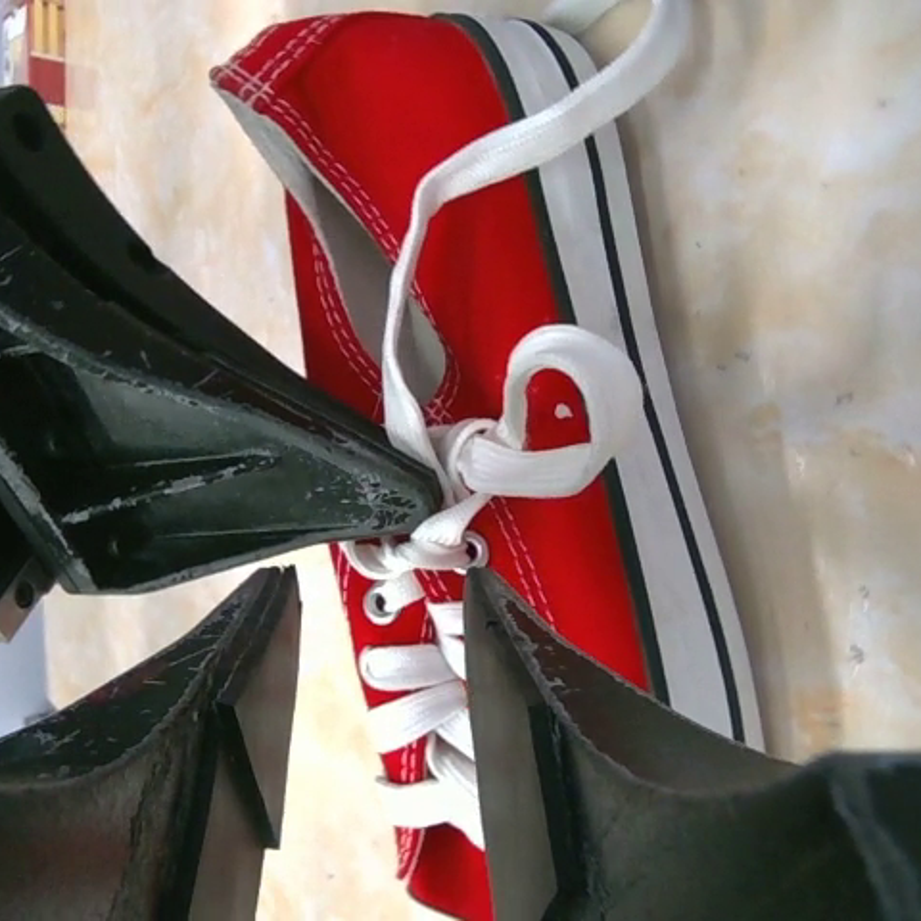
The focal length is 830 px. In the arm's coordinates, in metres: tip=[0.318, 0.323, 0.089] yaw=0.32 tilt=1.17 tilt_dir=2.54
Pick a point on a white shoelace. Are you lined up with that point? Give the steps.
White shoelace: at (478, 455)
Where the gripper would land if it went straight down: (635, 549)
Offset right in the image ≈ 0.008 m, after correcting for the viewing angle (in raw pixels, the point is left of the landing spot)
Offset up in the image ≈ 0.022 m
Image right, in the arm's axes = (cos(yaw), sin(yaw)) = (cos(0.32), sin(0.32)) = (0.949, 0.315)
Image up, in the arm's axes = (-sin(yaw), cos(yaw)) = (-0.315, 0.949)
Move = offset right · image right + offset up · image up = 0.008 · (0.949, 0.315) + 0.022 · (-0.315, 0.949) = (0.001, 0.023) m
Goal = tip + move = (0.318, 0.323) + (0.001, 0.023) = (0.319, 0.346) m
Distance to move = √(0.001² + 0.023²) = 0.023 m
Lined up (within 0.02 m)? 0.023 ≥ 0.02, so no
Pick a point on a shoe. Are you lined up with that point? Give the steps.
Shoe: at (478, 327)
Where the gripper would land if it went straight down: (635, 549)
Offset right in the image ≈ 0.001 m
Offset up in the image ≈ 0.047 m
Image right, in the arm's axes = (cos(yaw), sin(yaw)) = (cos(0.32), sin(0.32)) = (0.949, 0.315)
Image up, in the arm's axes = (-sin(yaw), cos(yaw)) = (-0.315, 0.949)
Move = offset right · image right + offset up · image up = 0.001 · (0.949, 0.315) + 0.047 · (-0.315, 0.949) = (-0.014, 0.045) m
Goal = tip + move = (0.318, 0.323) + (-0.014, 0.045) = (0.304, 0.368) m
Distance to move = √((-0.014)² + 0.045²) = 0.047 m
Lined up (within 0.02 m)? 0.047 ≥ 0.02, so no
